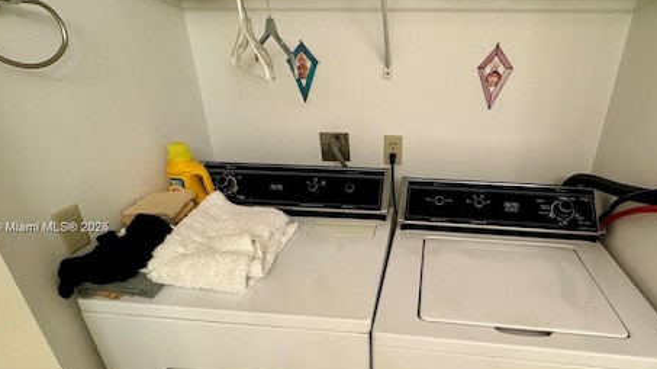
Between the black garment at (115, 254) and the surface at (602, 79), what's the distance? 1.59 m.
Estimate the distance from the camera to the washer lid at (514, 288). 1.19 m.
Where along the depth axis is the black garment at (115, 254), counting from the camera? 1.15 m.
